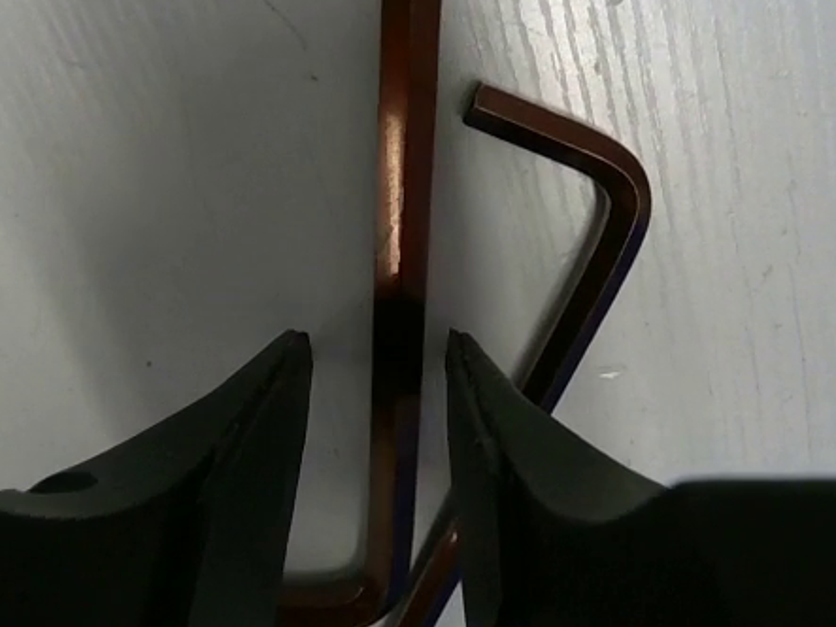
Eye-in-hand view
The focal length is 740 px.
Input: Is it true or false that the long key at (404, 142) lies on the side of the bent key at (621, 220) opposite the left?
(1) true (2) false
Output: (2) false
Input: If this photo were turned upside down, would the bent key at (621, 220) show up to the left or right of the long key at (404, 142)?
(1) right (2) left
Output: (2) left
